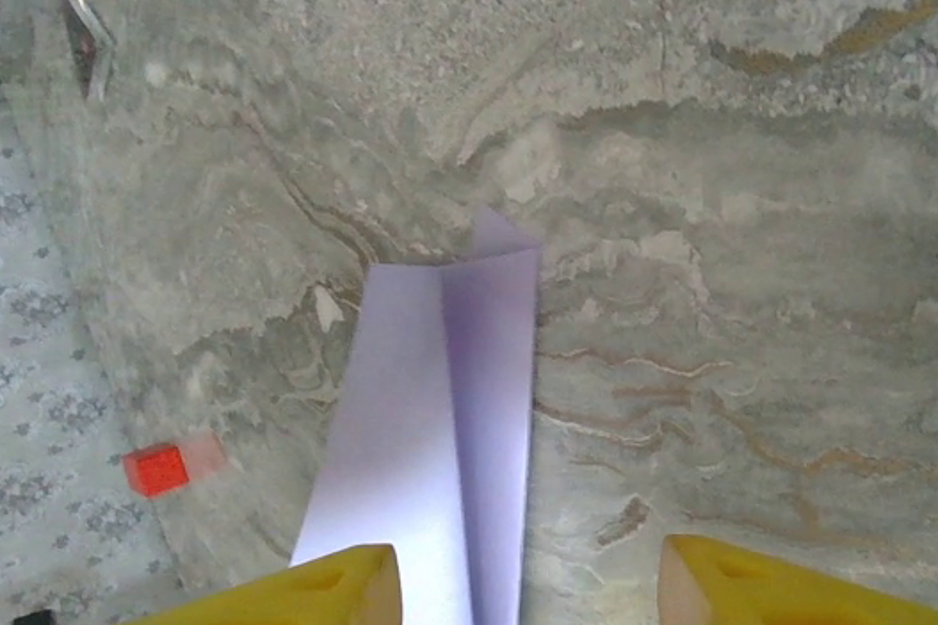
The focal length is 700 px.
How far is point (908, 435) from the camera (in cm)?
11.7
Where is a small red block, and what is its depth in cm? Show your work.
Position in the image: (153, 469)
Edge pixels: (129, 478), (181, 461)
Apparent size = sqrt((181 - 129)**2 + (478 - 461)**2) = 55 px
Physical size ~ 3.9 cm
Depth = focal length * physical size / apparent size = 700 * 3.9 / 55 = 49.6 cm
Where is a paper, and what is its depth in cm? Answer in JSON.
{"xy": [415, 381], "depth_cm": 22.6}
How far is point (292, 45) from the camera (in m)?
0.24
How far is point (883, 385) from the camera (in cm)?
11.7
